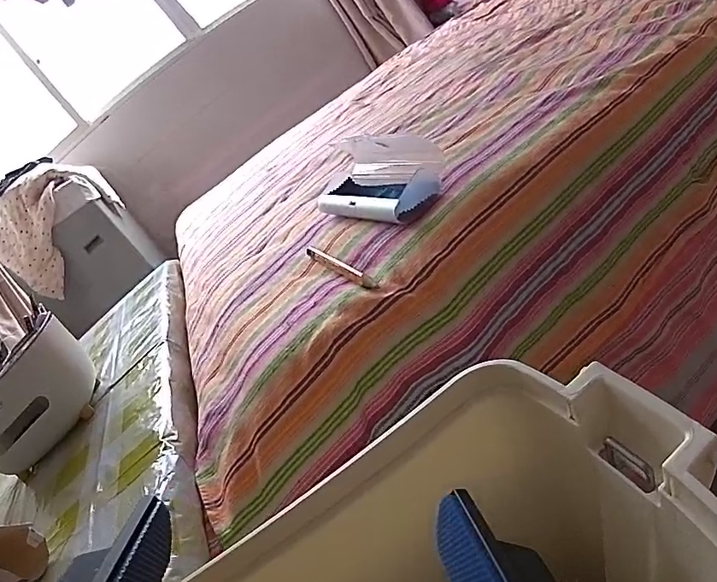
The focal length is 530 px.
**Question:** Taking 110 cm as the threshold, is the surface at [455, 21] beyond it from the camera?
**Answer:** Yep

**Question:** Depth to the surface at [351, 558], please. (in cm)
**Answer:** 22.8 cm

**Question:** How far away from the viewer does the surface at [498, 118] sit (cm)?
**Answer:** 50.7 cm

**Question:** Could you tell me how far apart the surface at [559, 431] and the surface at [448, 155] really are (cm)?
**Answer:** 33.7 cm

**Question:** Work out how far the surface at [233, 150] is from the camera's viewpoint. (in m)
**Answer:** 2.720 m

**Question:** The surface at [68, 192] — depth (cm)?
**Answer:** 197.1 cm

